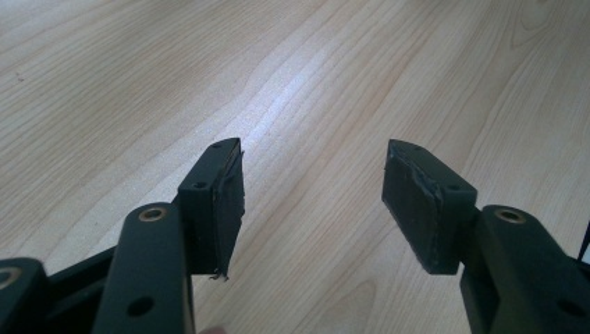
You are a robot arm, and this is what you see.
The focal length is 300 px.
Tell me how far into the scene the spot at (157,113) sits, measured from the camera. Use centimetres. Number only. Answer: 16.4
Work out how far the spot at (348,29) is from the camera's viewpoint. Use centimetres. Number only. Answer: 21.0
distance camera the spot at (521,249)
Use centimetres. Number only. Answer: 6.2
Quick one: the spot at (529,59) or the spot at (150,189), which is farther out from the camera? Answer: spot at (529,59)
